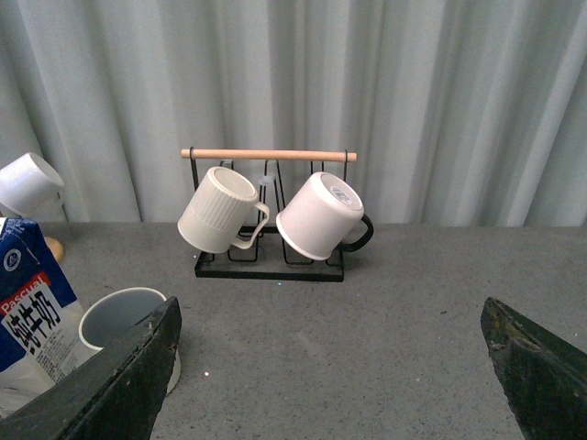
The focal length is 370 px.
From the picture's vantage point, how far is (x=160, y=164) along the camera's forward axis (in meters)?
0.654

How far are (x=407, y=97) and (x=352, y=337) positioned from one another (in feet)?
1.293

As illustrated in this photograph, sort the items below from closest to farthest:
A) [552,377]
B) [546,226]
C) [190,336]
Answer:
[552,377], [190,336], [546,226]

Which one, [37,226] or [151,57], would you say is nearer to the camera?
[37,226]

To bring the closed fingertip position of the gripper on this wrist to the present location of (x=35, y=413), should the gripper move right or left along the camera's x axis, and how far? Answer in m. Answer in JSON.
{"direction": "left", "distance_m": 0.051}

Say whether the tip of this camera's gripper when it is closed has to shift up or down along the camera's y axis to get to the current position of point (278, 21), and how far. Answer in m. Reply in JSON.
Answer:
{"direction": "up", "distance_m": 0.324}

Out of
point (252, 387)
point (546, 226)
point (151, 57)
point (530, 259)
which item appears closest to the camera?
point (252, 387)

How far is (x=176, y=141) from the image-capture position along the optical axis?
620 millimetres

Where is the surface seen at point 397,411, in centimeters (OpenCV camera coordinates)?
(10.6, 19.2, 37.2)

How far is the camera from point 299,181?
60.6cm

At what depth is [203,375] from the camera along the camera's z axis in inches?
16.03

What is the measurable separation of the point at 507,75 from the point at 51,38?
0.685m

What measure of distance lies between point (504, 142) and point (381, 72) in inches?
10.20

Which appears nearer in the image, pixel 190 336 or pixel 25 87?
pixel 190 336

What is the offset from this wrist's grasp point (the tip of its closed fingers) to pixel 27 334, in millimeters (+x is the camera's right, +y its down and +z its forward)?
(-220, 65, 187)

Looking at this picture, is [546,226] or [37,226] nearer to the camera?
[37,226]

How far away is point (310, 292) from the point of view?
20.81 inches

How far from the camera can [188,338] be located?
1.486 feet

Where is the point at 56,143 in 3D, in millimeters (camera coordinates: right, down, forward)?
(-412, -140, 626)

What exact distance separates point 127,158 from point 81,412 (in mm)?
673

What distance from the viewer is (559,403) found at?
0.240 feet

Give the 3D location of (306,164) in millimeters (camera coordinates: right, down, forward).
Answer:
(20, -97, 593)

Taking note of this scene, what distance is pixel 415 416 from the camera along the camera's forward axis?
36.6 cm

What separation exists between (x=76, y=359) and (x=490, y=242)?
0.643 m

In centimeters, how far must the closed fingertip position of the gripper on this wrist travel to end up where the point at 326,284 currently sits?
45.1

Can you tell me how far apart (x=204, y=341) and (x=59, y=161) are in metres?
0.446

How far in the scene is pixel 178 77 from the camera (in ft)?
1.851
